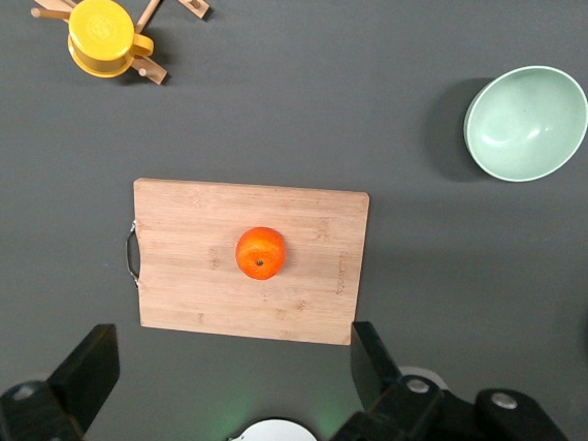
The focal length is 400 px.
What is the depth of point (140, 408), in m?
0.688
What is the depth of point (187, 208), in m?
0.572
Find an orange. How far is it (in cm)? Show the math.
Location: (261, 245)
Edges: (260, 227), (260, 279)
Apparent span = 279 - 227 = 52 px
True span ≈ 7.0 cm
Distance = focal length × true span / apparent span = 400 × 7.0 / 52 = 53.8 cm
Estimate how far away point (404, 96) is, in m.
0.519
